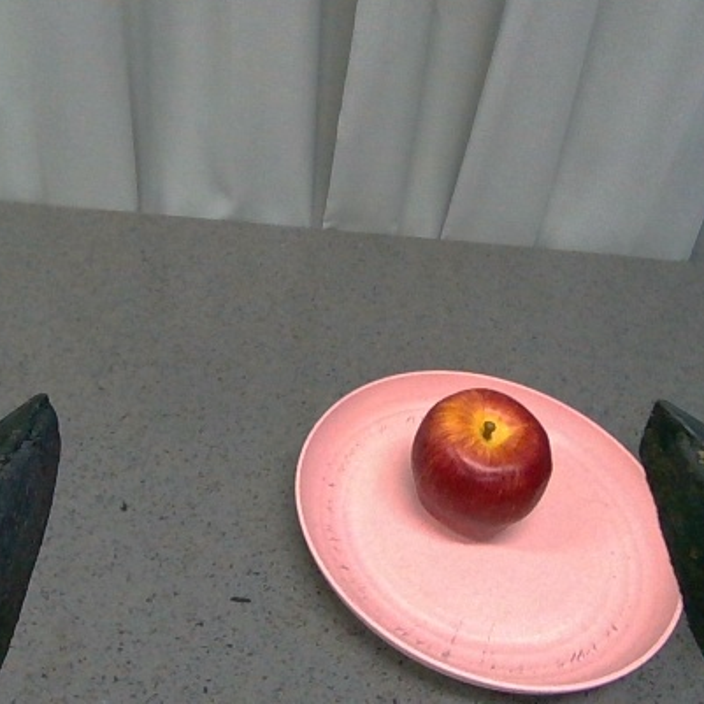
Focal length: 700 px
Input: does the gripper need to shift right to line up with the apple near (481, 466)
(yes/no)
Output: yes
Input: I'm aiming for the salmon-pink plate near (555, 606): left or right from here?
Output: right
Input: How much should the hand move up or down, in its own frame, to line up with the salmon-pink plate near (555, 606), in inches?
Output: You'd move 10.9 inches down.
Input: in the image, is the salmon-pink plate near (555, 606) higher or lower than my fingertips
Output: The salmon-pink plate near (555, 606) is lower in the image.
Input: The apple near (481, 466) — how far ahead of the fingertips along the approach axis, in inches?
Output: 8.2 inches ahead.
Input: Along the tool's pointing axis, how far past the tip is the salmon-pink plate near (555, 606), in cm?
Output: Looks like 16.9 centimetres.
